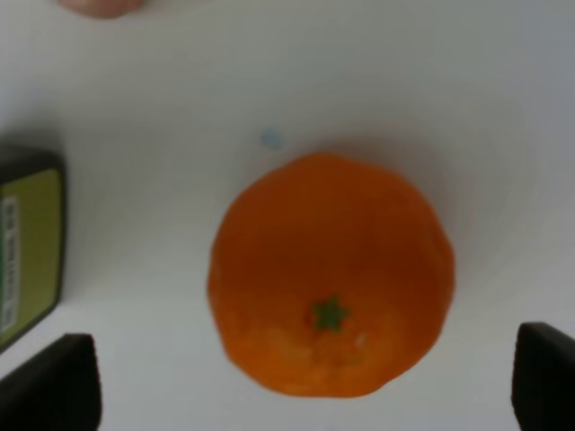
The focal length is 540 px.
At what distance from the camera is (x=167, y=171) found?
0.197 meters

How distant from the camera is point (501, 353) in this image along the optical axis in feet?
0.648

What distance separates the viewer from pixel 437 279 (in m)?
0.153

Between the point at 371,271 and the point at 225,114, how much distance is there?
0.081 m

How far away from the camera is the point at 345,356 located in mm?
148

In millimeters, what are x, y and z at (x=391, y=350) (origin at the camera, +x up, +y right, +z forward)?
(-36, 29, 151)

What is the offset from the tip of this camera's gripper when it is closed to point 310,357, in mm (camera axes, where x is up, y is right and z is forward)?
(-7, 2, 29)

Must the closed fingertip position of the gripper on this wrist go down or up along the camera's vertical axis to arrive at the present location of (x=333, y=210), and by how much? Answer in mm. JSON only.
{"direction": "up", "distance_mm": 33}

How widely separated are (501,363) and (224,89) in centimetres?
14.0

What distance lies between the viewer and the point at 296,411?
0.698 ft

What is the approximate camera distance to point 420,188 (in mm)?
188

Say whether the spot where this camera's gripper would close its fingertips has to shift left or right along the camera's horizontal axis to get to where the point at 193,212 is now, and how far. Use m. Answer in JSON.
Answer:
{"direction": "left", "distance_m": 0.039}

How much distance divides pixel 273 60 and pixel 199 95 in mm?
28

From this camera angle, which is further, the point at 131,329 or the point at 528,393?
the point at 131,329

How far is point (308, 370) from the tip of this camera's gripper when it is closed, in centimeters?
3.2

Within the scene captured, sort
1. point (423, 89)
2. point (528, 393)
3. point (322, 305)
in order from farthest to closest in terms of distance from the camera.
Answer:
point (423, 89) > point (322, 305) > point (528, 393)

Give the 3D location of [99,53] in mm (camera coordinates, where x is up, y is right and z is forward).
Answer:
(58, -65, 191)

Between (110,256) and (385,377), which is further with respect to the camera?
(110,256)

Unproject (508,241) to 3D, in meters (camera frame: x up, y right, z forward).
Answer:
(-0.007, 0.076, 0.188)

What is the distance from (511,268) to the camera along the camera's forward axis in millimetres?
189

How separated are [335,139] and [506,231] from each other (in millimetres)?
66

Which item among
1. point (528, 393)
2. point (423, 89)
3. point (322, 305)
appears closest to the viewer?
point (528, 393)

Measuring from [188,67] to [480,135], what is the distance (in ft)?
0.333

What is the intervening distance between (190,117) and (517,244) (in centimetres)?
12.2

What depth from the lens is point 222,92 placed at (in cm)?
18.8

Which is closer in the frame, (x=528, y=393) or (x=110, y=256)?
(x=528, y=393)

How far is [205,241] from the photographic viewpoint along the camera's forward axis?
20.1 cm
